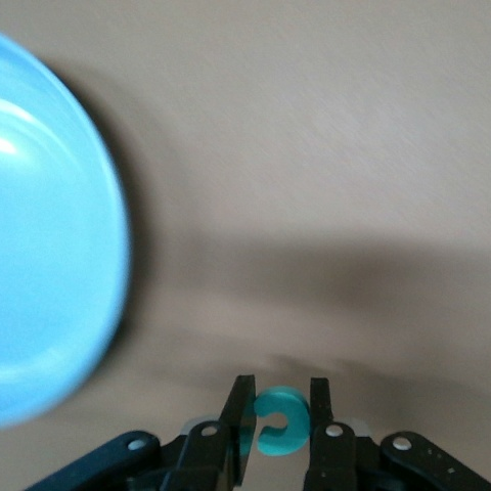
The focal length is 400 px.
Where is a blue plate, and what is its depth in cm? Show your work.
Pixel: (51, 219)
Endpoints: (52, 74), (52, 406)
Apparent size = 406 - 74 = 332 px
True size ≈ 15.7 cm
Distance from the camera = focal length * true size / apparent size = 400 * 15.7 / 332 = 18.9 cm
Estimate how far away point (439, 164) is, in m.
0.181
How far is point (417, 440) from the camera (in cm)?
10.9
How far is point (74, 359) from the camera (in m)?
0.200
